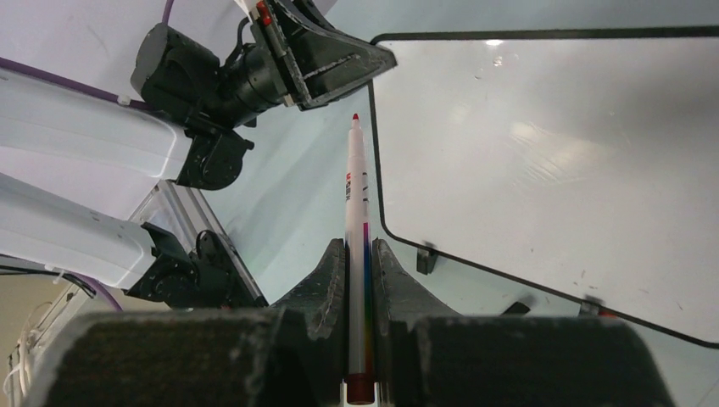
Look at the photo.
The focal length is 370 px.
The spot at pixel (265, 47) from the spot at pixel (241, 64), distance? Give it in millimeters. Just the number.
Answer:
40
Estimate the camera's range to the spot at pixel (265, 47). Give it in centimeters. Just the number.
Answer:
30.2
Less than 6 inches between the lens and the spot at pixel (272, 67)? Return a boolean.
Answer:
false
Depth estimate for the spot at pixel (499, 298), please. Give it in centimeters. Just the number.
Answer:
35.8
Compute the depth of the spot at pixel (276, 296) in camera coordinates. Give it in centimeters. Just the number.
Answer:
49.2
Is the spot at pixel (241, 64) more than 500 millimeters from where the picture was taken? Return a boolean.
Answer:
false
